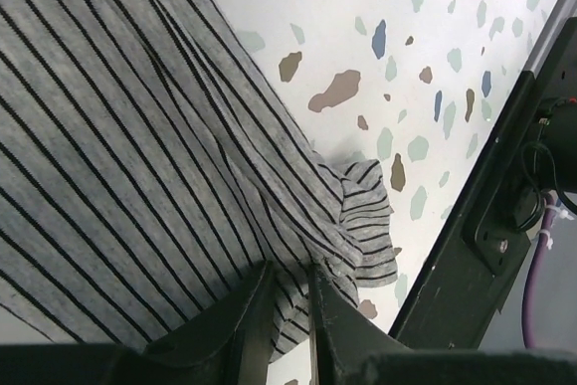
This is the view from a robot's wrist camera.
**Question:** Check whether the end effector's approach axis comes within 1.1 inches of the striped cloth near [151, 168]. Answer in JSON.
**Answer:** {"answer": false}

